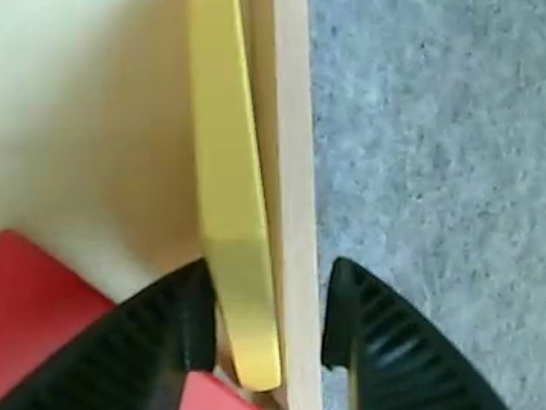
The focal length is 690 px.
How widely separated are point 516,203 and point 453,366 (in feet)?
0.410

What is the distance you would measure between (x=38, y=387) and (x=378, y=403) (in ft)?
0.144

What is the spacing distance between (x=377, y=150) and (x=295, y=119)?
3.6 cm

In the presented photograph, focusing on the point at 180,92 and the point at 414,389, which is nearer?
the point at 414,389

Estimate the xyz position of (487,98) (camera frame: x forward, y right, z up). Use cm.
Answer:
(19.4, 6.1, 3.0)

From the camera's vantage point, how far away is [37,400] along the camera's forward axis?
0.291 feet

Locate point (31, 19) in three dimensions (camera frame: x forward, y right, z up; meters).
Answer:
(0.107, -0.038, 0.030)

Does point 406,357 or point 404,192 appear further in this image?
point 404,192

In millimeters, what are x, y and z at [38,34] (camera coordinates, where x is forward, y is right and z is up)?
(109, -38, 27)

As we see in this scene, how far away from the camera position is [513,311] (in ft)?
0.714

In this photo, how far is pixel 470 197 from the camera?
195mm

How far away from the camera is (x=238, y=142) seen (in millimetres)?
124

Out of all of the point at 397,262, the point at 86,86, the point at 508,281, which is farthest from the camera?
the point at 508,281

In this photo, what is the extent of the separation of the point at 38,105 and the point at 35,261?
2.5 cm

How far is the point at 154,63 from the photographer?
0.402ft

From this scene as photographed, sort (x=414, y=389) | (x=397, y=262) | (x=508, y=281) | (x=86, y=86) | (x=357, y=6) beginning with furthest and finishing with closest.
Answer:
1. (x=508, y=281)
2. (x=397, y=262)
3. (x=357, y=6)
4. (x=86, y=86)
5. (x=414, y=389)

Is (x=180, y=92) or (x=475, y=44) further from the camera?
(x=475, y=44)

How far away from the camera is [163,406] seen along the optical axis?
0.099 meters

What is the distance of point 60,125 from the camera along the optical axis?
0.113 metres

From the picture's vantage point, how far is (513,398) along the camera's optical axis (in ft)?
0.733

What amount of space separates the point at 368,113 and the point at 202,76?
2.15 inches

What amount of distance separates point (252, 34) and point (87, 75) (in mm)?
36

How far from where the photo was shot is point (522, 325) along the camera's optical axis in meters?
0.222
